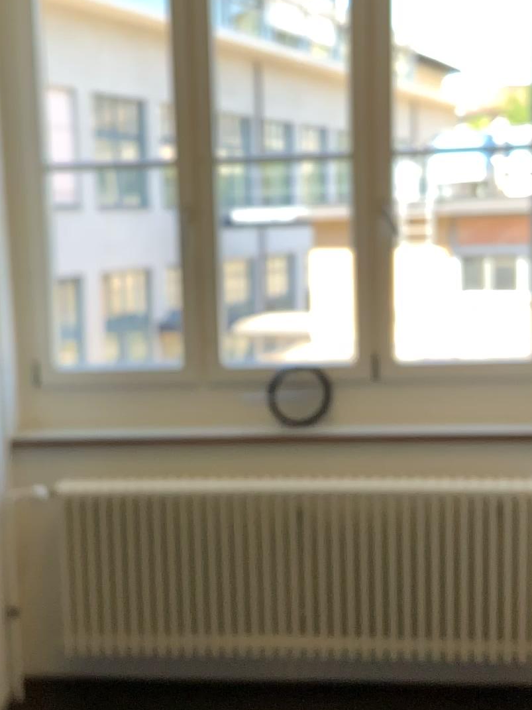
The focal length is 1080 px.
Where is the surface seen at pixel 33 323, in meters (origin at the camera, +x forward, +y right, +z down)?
(3.88, -0.84, -0.11)

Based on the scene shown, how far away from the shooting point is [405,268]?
382 centimetres

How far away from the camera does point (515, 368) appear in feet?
12.7

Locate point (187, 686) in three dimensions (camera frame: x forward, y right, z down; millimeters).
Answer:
(3746, -272, 1148)

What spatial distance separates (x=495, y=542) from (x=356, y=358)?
30.9 inches

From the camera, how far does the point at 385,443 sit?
12.3 ft

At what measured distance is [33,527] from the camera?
3.66 metres

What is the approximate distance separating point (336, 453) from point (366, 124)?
44.5 inches

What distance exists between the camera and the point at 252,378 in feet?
12.8

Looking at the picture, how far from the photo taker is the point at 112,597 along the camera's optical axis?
3.70m

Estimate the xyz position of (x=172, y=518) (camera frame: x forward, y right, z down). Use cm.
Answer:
(364, -32, 55)

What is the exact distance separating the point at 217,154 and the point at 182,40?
0.41 m

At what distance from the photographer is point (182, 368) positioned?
12.8ft

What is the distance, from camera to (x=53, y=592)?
12.1 ft

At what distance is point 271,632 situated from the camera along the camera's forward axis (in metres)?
3.69
